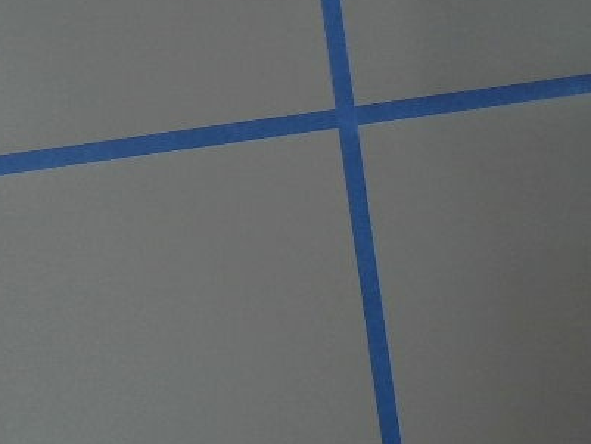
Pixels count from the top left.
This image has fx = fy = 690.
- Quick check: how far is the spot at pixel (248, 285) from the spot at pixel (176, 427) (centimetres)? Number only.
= 8.1
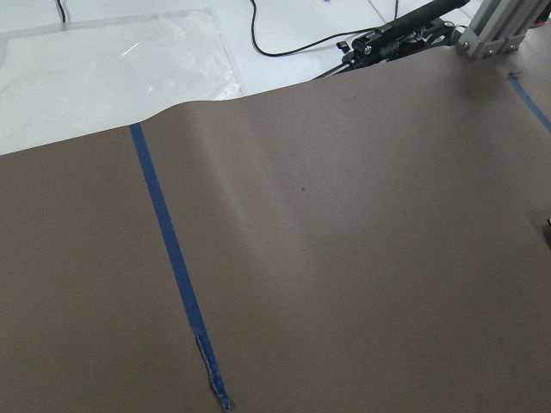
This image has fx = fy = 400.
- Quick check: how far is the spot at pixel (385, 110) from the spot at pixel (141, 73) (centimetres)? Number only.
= 33.2
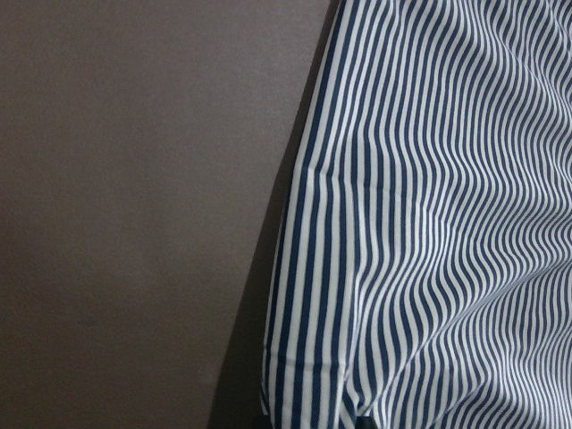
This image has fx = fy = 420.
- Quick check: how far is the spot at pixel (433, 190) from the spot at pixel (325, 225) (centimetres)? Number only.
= 6.7
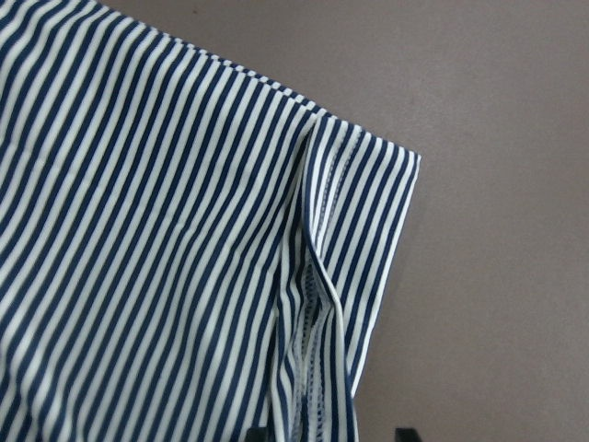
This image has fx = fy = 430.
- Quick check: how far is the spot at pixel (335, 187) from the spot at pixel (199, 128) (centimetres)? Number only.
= 6.7
